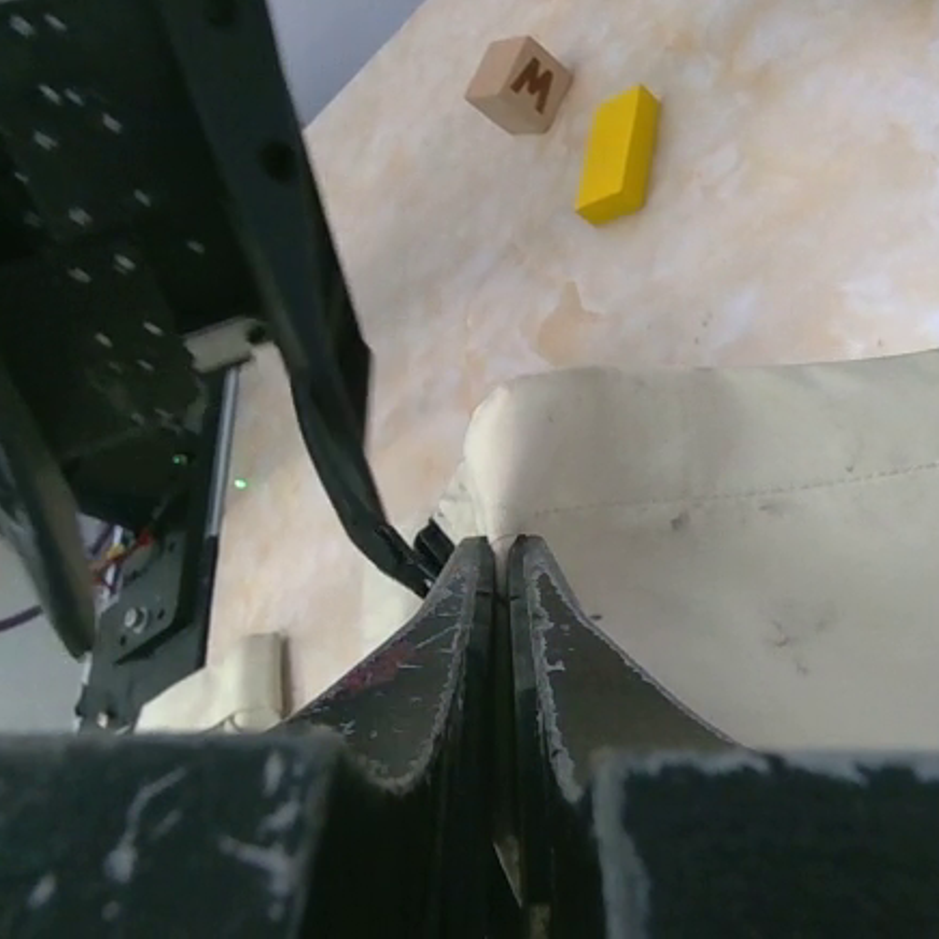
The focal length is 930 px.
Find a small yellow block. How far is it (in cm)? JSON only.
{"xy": [623, 136], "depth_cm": 35.0}
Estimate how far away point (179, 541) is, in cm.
50.0
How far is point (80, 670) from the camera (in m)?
0.55
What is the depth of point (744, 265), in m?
0.30
